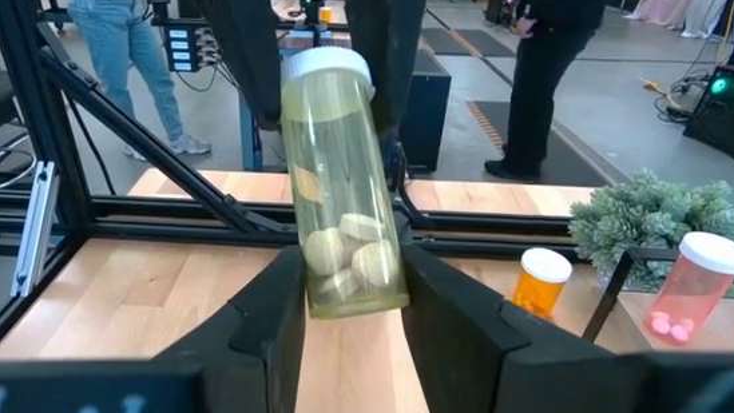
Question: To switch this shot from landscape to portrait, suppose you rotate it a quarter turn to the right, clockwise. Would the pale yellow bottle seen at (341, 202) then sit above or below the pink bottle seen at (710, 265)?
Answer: Above.

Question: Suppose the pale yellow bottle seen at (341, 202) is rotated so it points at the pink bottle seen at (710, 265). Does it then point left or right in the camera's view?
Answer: Right.

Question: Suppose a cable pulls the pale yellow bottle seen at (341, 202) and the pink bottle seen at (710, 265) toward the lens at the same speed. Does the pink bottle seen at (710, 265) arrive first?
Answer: No.

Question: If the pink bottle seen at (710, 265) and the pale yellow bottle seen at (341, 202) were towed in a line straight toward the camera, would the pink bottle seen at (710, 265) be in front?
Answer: No.

